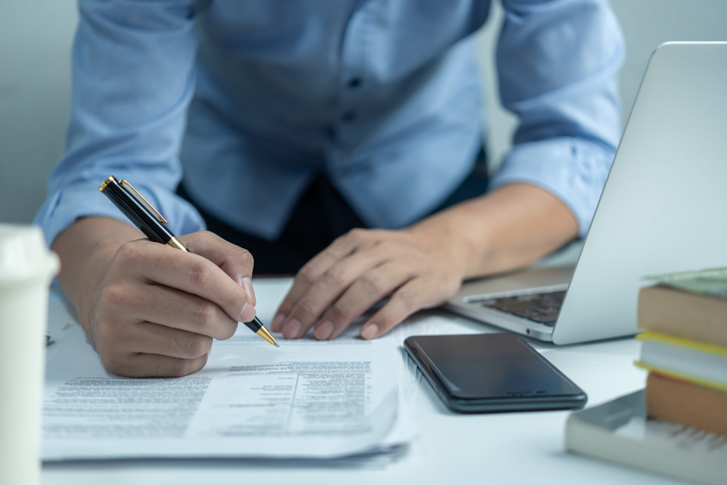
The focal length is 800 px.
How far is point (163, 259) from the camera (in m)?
0.444
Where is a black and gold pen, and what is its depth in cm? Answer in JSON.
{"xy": [156, 229], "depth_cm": 46.3}
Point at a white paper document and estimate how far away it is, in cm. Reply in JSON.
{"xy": [228, 402], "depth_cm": 42.2}
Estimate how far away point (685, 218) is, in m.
0.443
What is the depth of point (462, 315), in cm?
58.8
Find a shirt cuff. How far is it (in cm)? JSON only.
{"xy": [101, 205], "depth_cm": 62.3}
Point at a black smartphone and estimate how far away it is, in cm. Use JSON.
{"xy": [491, 374], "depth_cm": 44.8}
